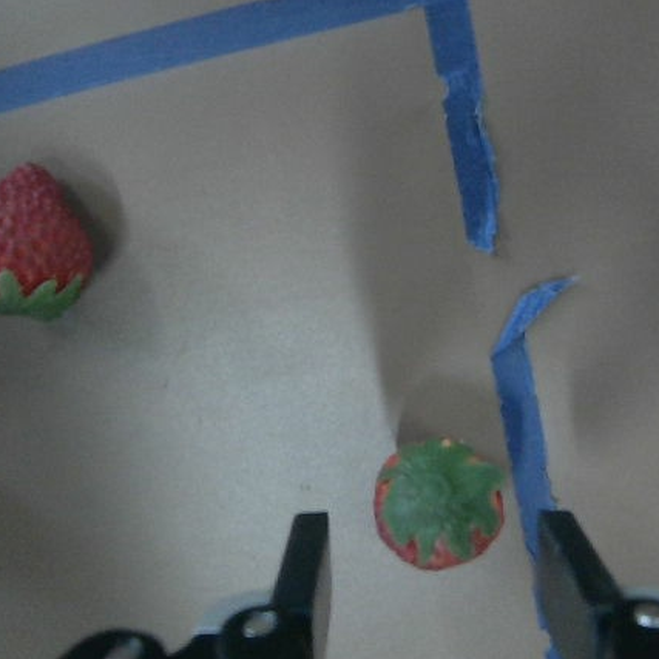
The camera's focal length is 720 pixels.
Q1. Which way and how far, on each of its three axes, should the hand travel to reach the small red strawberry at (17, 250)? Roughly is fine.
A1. left 92 mm; up 68 mm; forward 3 mm

